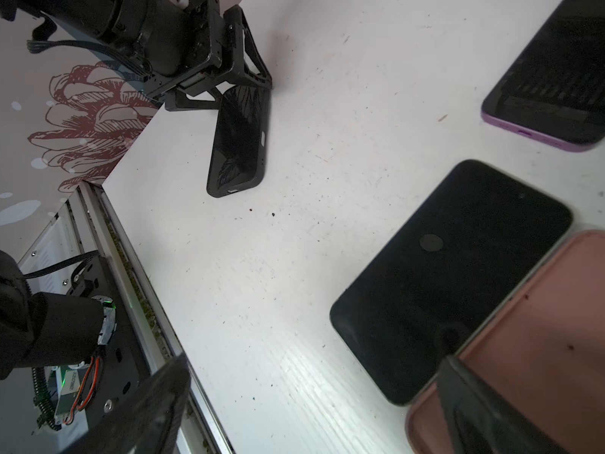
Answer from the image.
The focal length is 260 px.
- If this photo were rotated 180 degrees, would the bare black phone end up left of centre?
- yes
- Sideways bump of the bare black phone with the gripper: leading edge is left or right, camera view?
- right
- For a grab at the centre of this view, which way should the robot correct to get the empty pink case at (580, 333), left or right?
- right
- If a pan meant to centre the empty pink case at (580, 333) went the wrong way, which edge of the view would the empty pink case at (580, 333) drift toward, right or left?
- right
